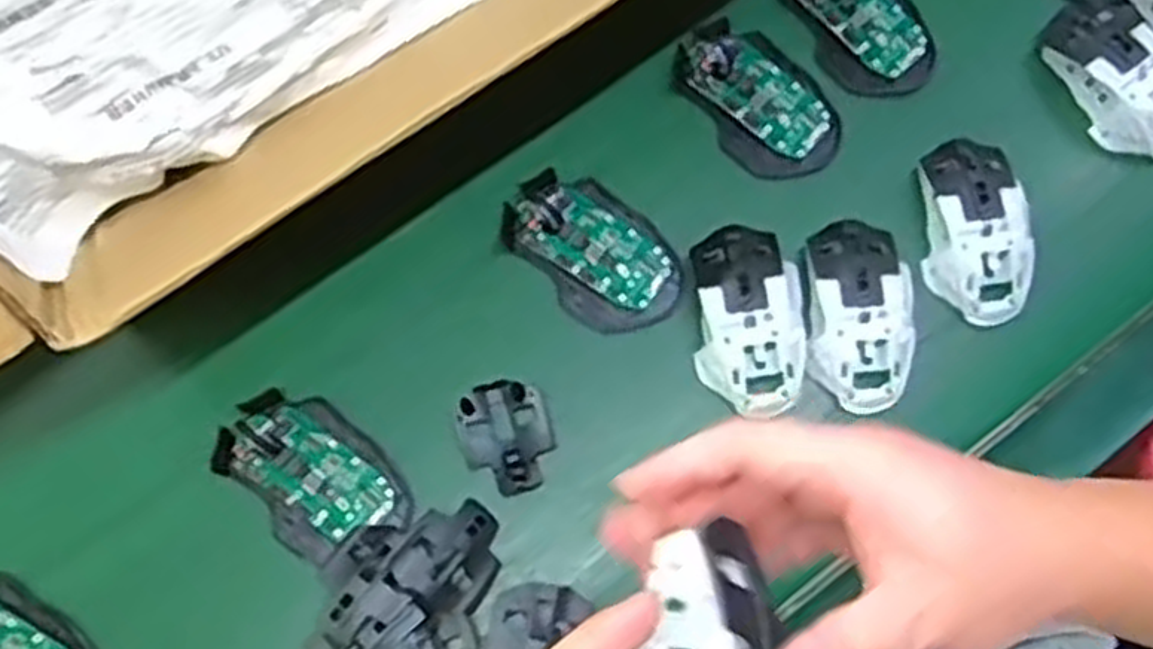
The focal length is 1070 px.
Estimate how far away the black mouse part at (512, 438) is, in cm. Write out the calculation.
Edge pixels: (505, 379), (505, 497)
Physical span ≈ 7.0 cm
Apparent span = 497 − 379 = 118 px
Distance = focal length × physical span ÷ apparent span = 1070 × 7.0 ÷ 118 = 63.5 cm
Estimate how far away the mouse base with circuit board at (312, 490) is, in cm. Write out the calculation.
Edge pixels: (265, 391), (401, 528)
Physical span ≈ 11.1 cm
Apparent span = √((401 − 265)² + (528 − 391)²) = 193 px
Distance = focal length × physical span ÷ apparent span = 1070 × 11.1 ÷ 193 = 61.5 cm
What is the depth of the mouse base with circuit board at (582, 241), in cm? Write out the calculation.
Edge pixels: (527, 181), (661, 321)
Physical span ≈ 11.9 cm
Apparent span = √((661 − 527)² + (321 − 181)²) = 194 px
Distance = focal length × physical span ÷ apparent span = 1070 × 11.9 ÷ 194 = 65.6 cm
